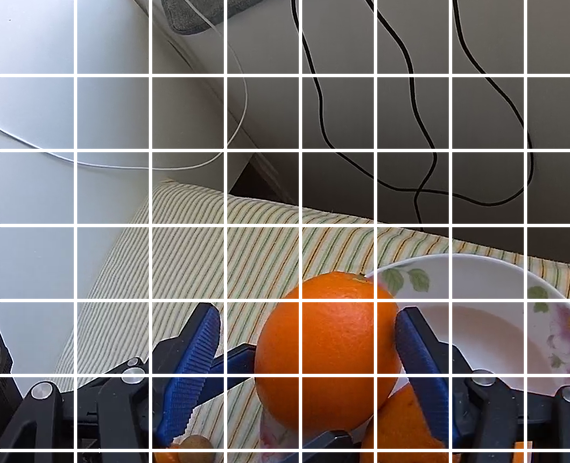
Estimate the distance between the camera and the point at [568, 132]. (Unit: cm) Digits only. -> 20.5
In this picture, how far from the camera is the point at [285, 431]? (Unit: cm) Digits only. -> 15.5
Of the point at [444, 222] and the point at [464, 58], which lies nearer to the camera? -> point at [464, 58]
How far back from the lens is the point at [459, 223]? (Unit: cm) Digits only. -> 40.8
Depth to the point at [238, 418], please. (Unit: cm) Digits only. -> 19.8
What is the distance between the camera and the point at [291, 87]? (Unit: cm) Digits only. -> 33.8
